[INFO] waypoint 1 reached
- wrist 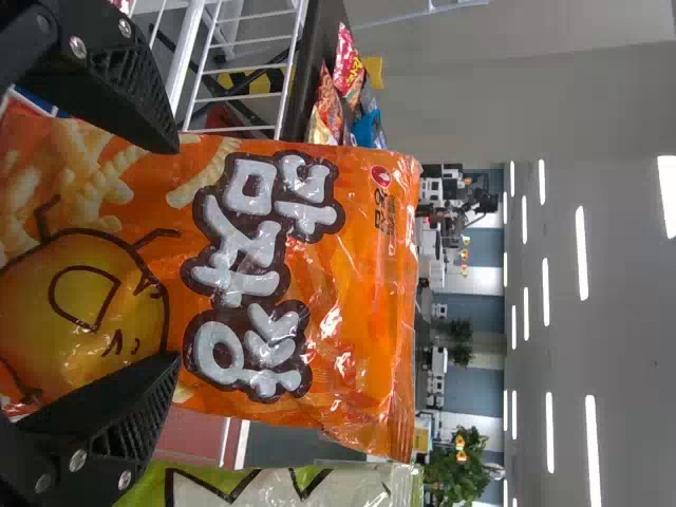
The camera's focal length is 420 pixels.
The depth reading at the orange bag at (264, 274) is 0.186 m.
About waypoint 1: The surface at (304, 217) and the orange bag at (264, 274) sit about 0.034 m from each other.
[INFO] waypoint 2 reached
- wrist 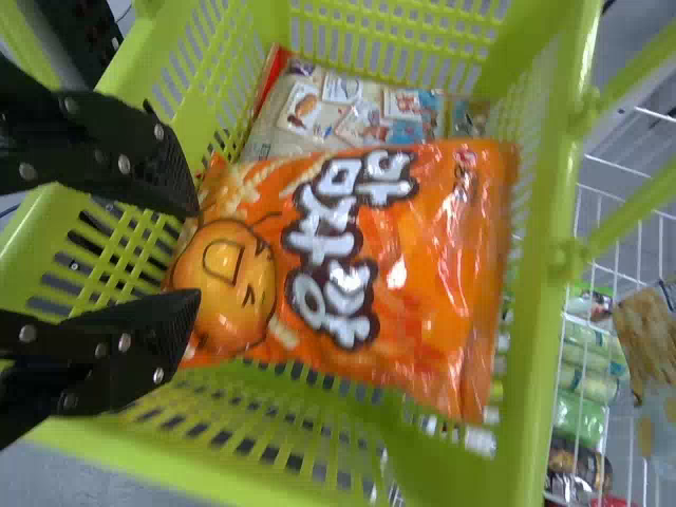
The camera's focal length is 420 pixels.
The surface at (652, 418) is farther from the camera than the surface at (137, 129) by 0.219 m.
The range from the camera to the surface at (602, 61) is 1.658 m.
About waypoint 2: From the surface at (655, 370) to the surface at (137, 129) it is 0.430 m.
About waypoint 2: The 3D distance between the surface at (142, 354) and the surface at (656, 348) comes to 0.411 m.
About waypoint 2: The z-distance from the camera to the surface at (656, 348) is 0.361 m.
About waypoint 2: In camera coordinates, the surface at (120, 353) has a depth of 0.129 m.
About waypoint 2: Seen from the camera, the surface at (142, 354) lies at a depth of 0.138 m.
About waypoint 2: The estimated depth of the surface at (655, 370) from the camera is 0.358 m.
